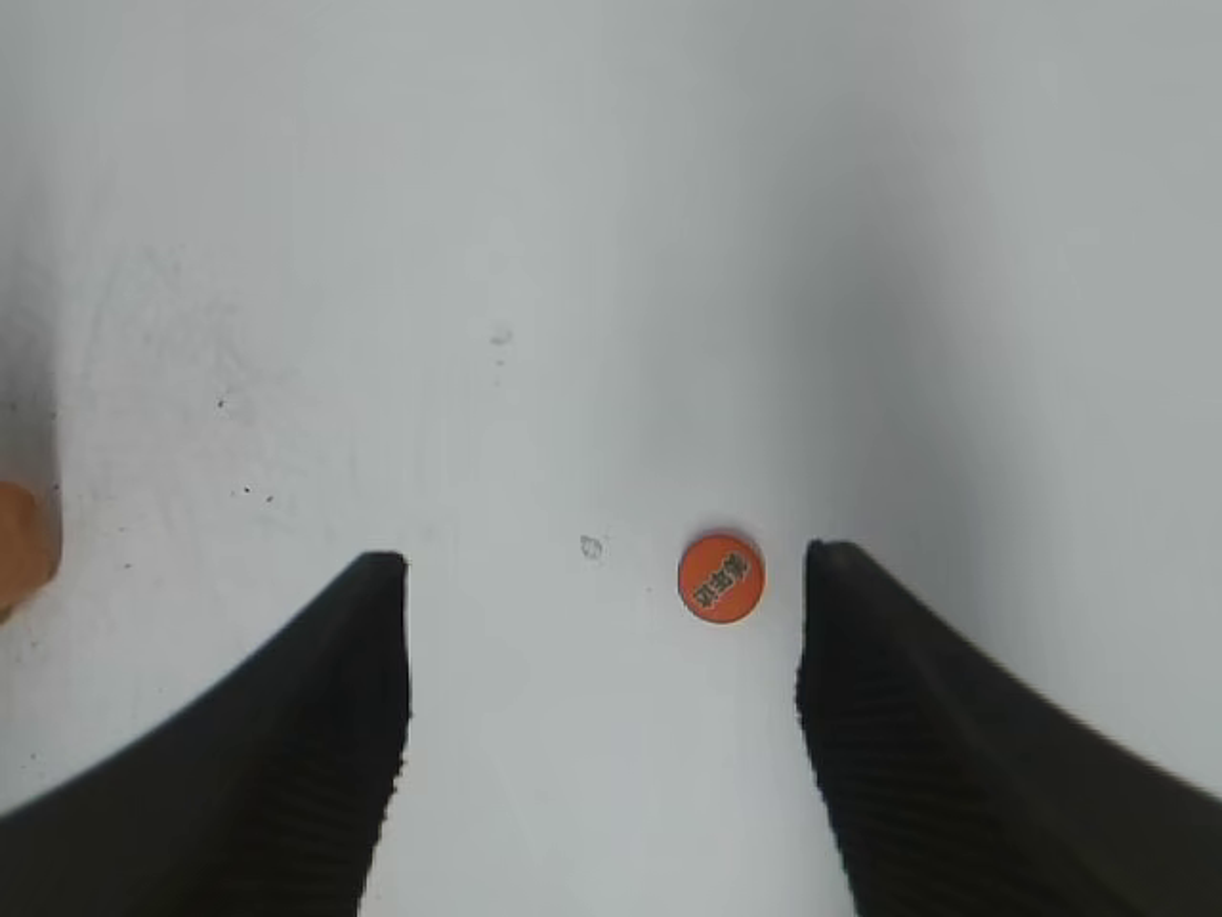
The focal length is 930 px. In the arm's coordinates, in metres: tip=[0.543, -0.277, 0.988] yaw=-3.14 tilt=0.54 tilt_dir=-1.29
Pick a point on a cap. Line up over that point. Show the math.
Cap: pixel (720, 579)
Where the gripper would land: (688, 550)
Error right in the picture ≈ 0.010 m
Error up in the picture ≈ -0.009 m
Picture right, in the arm's axes = (cos(yaw), sin(yaw)) = (cos(-3.14), sin(-3.14)) = (-1.000, -0.002)
Picture up, in the arm's axes = (-sin(yaw), cos(yaw)) = (0.002, -1.000)
Move = error right × picture right + error up × picture up = 0.010 × (-1.000, -0.002) + (-0.009) × (0.002, -1.000) = (-0.010, 0.009) m
New position = tip + move = (0.543, -0.277) + (-0.010, 0.009) = (0.533, -0.268) m
Distance to move = √((-0.010)² + 0.009²) = 0.013 m
Lined up before moving (within 0.02 m)? 0.013 < 0.02, so yes
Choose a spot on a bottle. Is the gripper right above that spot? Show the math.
Bottle: pixel (18, 547)
Where the gripper would land: (688, 550)
Error right in the picture ≈ -0.246 m
Error up in the picture ≈ 0.001 m
Picture right, in the arm's axes = (cos(yaw), sin(yaw)) = (cos(-3.14), sin(-3.14)) = (-1.000, -0.002)
Picture up, in the arm's axes = (-sin(yaw), cos(yaw)) = (0.002, -1.000)
Move = error right × picture right + error up × picture up = -0.246 × (-1.000, -0.002) + 0.001 × (0.002, -1.000) = (0.246, -0.001) m
New position = tip + move = (0.543, -0.277) + (0.246, -0.001) = (0.789, -0.278) m
Distance to move = √(0.246² + (-0.001)²) = 0.246 m
Lined up (within 0.02 m)? 0.246 ≥ 0.02, so no
